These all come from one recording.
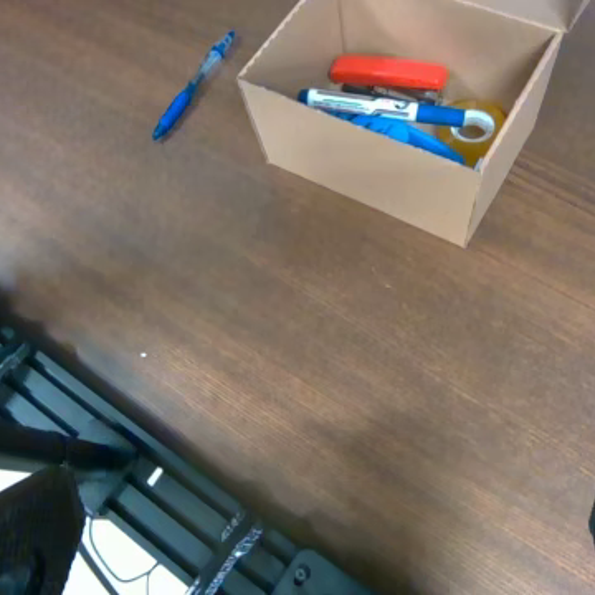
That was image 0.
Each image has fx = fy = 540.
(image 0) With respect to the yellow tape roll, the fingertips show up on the left side of the frame.
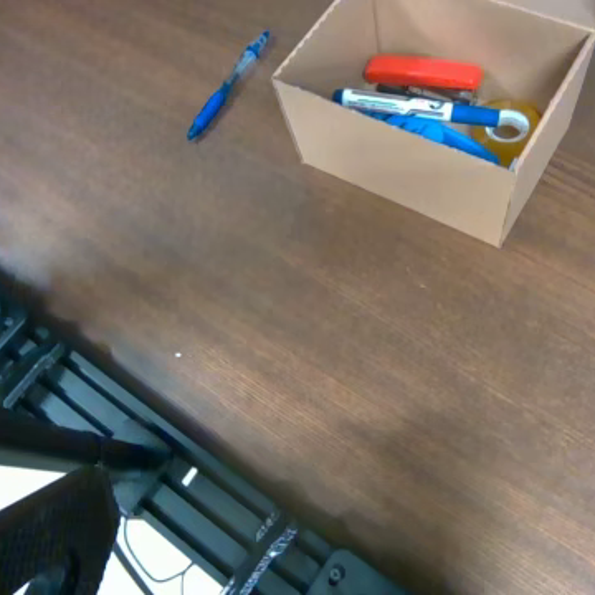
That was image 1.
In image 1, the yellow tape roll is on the right.
